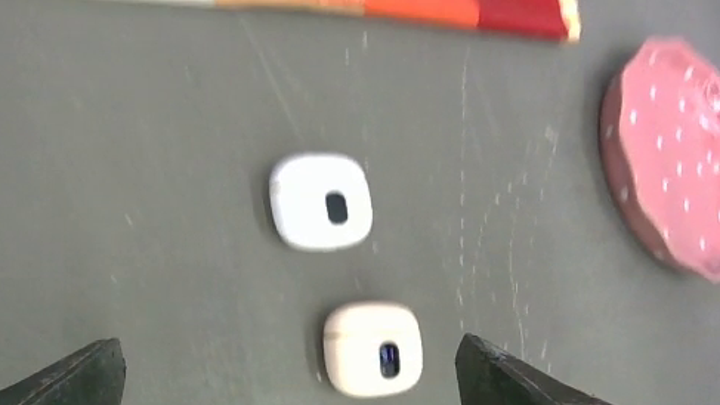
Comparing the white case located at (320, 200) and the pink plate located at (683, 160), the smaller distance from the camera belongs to the white case.
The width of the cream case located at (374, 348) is 0.051 m.
